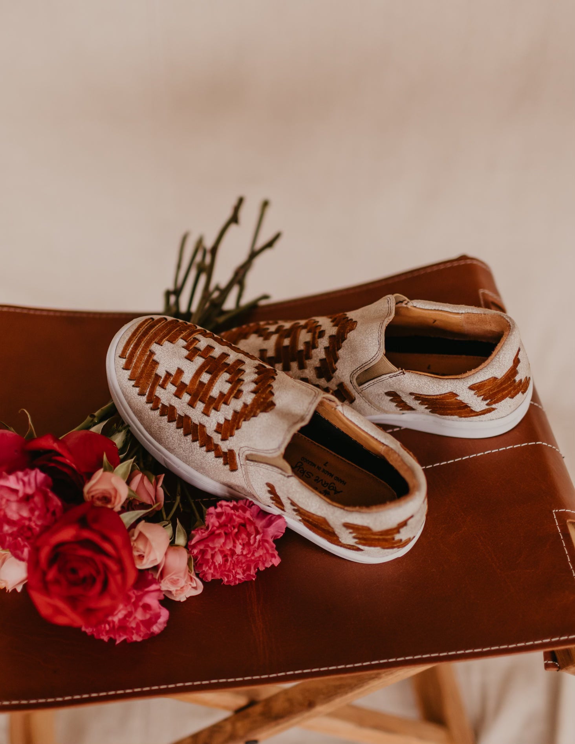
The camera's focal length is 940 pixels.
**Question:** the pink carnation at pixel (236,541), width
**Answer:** 2.6 in

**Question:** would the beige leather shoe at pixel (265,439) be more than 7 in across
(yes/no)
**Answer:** no

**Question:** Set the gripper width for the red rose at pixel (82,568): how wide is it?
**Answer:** 3.0 in

